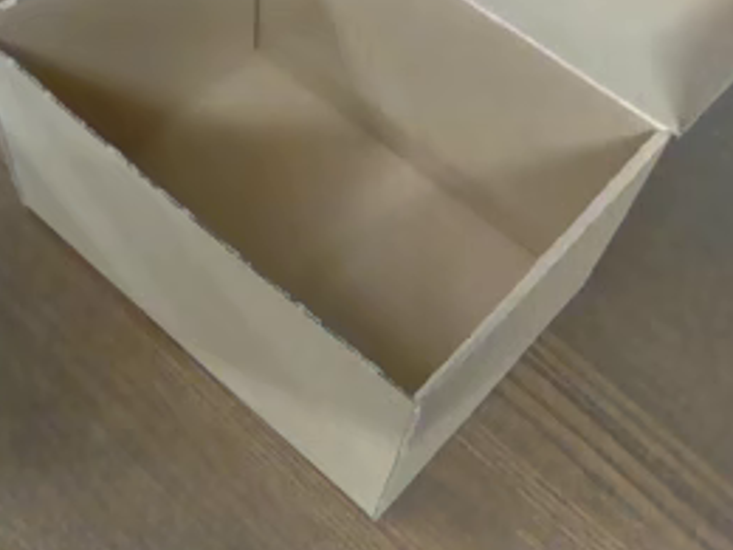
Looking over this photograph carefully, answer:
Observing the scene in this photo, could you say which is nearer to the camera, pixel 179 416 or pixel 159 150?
pixel 179 416

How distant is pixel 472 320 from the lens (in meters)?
0.37

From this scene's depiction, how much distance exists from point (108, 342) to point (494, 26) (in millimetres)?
185

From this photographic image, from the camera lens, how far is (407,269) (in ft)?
1.24

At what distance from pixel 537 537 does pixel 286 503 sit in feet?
0.29

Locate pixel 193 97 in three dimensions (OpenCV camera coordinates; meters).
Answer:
(-0.079, -0.081, 0.412)

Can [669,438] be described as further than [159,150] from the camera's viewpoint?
No

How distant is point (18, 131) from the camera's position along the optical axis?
32.1 cm

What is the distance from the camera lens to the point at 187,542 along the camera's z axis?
31.7 centimetres

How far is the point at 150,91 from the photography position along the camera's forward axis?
0.39m

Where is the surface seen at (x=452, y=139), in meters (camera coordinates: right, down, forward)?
(0.036, -0.056, 0.375)

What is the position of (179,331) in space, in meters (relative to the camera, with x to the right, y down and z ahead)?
(-0.069, 0.020, 0.342)

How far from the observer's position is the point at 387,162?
0.41m

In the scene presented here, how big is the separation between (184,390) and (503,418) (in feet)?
0.39

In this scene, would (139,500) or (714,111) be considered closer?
(139,500)

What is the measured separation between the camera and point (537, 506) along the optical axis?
334 mm

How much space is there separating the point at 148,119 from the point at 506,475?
0.693ft

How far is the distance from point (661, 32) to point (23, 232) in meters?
0.26

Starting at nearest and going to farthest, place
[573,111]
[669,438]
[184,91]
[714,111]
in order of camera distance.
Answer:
[573,111], [669,438], [184,91], [714,111]

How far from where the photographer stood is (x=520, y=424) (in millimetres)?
349

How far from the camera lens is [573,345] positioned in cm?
36.8

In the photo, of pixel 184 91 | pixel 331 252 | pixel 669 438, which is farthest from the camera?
pixel 184 91

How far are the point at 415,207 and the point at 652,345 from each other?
11.3cm
